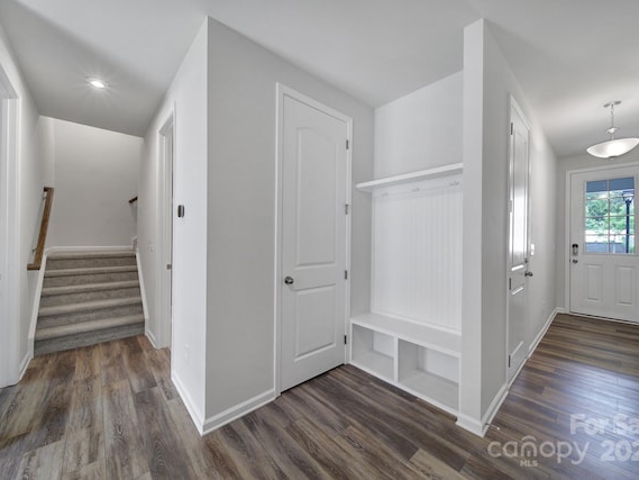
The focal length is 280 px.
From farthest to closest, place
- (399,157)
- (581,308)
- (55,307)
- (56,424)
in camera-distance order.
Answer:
(581,308), (55,307), (399,157), (56,424)

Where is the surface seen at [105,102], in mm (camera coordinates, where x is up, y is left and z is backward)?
(1359, 2123, -2842)

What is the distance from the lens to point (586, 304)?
418cm

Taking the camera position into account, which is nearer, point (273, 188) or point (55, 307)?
point (273, 188)

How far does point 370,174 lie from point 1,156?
2957 mm

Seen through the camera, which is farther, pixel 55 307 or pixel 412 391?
pixel 55 307

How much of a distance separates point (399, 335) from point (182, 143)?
2.24 metres

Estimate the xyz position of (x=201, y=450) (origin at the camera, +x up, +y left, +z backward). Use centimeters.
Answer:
(-118, 66, -160)

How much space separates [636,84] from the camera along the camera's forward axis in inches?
89.0

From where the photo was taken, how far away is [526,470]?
1431 mm

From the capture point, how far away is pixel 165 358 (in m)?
2.79

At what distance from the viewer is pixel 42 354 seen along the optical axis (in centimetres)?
287

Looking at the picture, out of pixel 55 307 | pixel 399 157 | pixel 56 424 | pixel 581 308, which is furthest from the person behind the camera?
pixel 581 308

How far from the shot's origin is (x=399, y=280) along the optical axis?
2.60 meters

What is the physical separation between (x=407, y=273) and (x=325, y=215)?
93cm

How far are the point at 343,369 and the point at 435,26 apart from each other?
2668mm

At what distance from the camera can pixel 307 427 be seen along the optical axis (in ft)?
5.80

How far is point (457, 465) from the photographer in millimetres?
1458

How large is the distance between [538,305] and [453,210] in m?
2.02

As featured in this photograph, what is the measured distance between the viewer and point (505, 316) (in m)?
2.07

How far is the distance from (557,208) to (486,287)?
390 centimetres

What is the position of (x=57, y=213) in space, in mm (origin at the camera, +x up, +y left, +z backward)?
(448, 4338, -4780)
